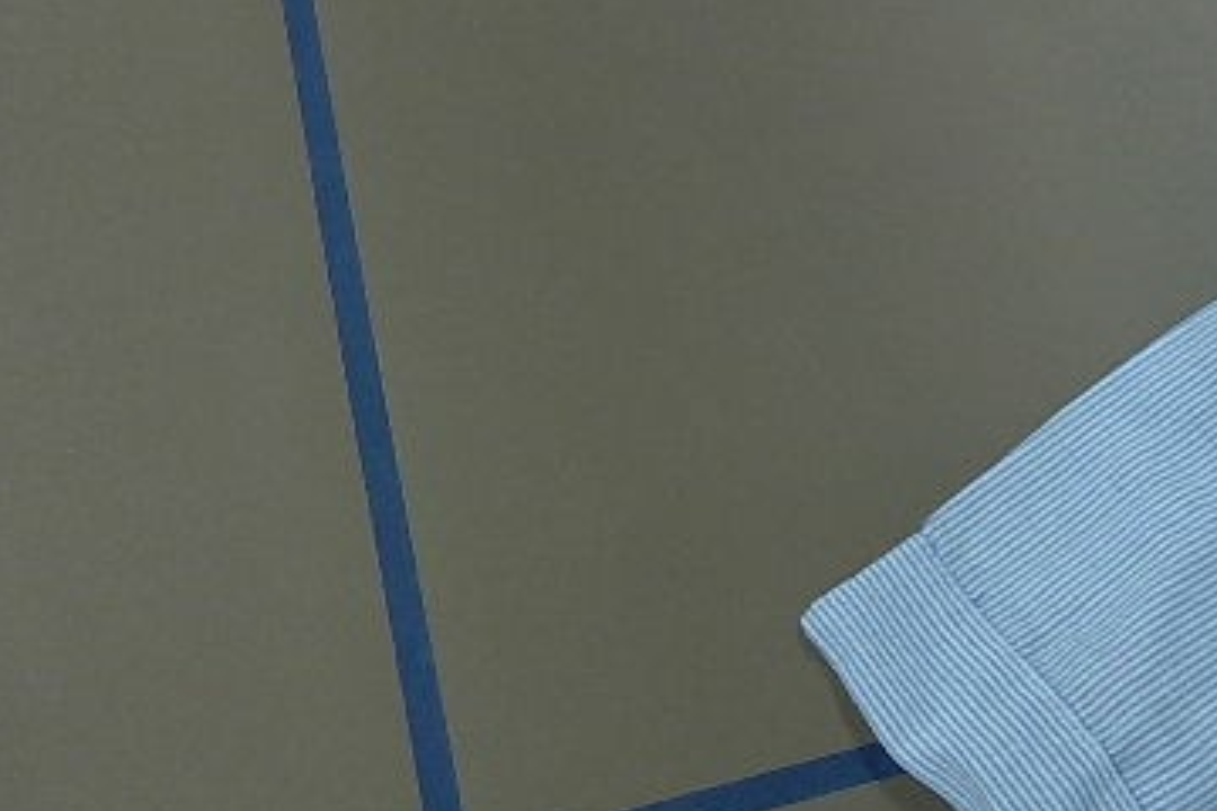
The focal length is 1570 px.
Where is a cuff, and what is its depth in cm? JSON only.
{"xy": [971, 721], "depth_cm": 41.8}
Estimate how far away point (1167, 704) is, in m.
0.41
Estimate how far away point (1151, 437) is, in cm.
45.9
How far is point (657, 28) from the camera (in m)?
0.51
